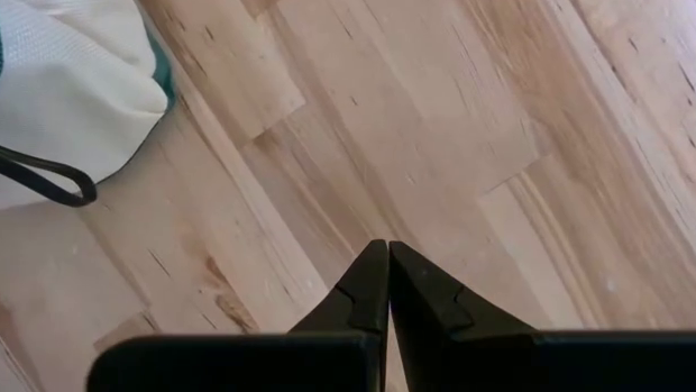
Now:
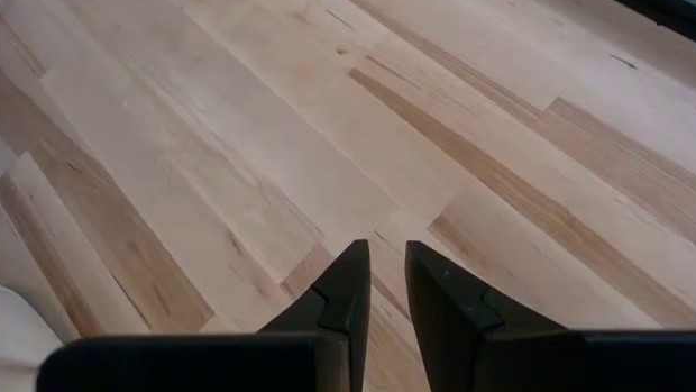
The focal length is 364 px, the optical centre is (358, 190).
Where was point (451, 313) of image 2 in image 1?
on the gripper
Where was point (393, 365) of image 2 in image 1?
[548, 69]
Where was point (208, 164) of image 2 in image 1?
out of view
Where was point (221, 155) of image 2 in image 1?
out of view
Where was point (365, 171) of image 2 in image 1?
out of view
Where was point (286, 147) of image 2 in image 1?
out of view
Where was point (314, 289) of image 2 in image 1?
on the gripper
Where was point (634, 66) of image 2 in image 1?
out of view
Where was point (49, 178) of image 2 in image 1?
out of view
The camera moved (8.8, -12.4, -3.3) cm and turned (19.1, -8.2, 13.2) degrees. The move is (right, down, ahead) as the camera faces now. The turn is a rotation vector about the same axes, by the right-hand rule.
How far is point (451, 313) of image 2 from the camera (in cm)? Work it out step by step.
Match in image 1: it moves with the camera, so can't triangulate
Depth by eye: about 6.9 cm
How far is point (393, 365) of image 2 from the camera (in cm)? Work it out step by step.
Match in image 1: (548, 69)
Lens distortion: small
Without the rotation = (548, 69) rotated by (-19.1, 8.2, -13.2) degrees = (582, 143)
Parallax in y = 143 - 365 = -222 px
Pixels from centre = 143 - 190 = -47 px
Depth = (focal length * move down - pixels from centre * move ahead) / parallax = (364 * (-12.4) - (-47) * (-3.3)) / (-222) = (-4513.6 - 155.1) / (-222) = -4668.7 / (-222) = 21.0 cm
